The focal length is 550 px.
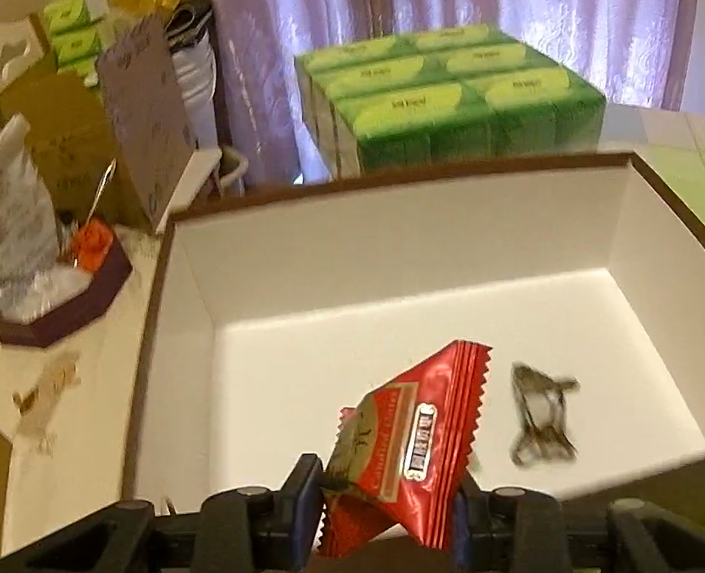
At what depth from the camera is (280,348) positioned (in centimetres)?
41.6

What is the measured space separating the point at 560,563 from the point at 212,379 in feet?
1.163

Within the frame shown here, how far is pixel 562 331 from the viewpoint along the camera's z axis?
0.400 m

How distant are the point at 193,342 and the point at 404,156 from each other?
239 mm

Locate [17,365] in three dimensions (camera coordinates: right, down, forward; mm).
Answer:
(-593, 125, 834)

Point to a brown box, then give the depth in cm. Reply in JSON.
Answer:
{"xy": [397, 247], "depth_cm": 40.6}

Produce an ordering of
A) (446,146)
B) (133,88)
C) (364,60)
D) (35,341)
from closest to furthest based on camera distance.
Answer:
(446,146) → (364,60) → (35,341) → (133,88)

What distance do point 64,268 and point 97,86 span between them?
36.8 centimetres

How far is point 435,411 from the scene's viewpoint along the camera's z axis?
0.120m

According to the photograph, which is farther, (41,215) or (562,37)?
(562,37)

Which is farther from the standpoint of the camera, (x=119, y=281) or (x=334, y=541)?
(x=119, y=281)

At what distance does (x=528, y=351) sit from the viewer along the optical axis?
389 millimetres

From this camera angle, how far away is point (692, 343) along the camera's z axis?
324 mm

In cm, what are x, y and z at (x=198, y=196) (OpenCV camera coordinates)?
(-37.5, -22.2, 130.0)

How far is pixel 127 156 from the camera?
1031mm

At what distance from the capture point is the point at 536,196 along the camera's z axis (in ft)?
1.272

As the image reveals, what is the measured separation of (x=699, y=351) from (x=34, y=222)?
3.459 feet

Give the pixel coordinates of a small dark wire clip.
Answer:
(541, 411)

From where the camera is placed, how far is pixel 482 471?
0.323 meters

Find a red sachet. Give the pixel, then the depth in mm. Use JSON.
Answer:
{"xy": [406, 447], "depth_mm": 119}
